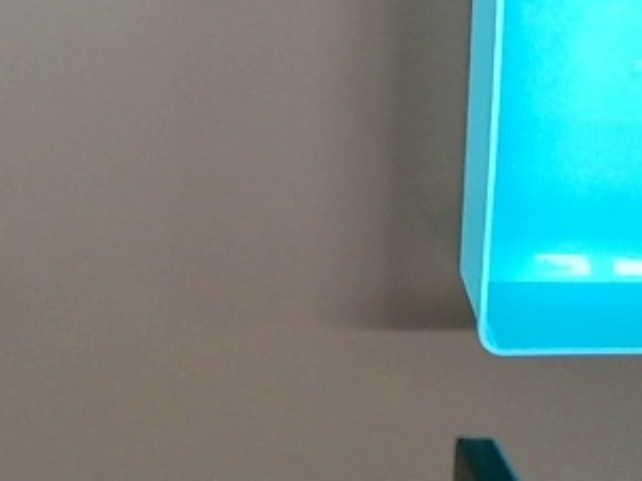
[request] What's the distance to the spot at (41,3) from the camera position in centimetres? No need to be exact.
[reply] 52
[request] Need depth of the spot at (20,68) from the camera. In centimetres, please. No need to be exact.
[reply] 53
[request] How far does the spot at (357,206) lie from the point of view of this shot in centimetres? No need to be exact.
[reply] 57
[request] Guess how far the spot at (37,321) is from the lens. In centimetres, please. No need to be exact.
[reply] 58
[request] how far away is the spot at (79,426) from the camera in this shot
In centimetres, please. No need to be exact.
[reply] 60
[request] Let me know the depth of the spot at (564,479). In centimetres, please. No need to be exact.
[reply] 63
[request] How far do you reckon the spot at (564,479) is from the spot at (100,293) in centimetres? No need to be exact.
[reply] 37
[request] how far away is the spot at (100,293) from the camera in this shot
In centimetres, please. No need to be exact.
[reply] 58
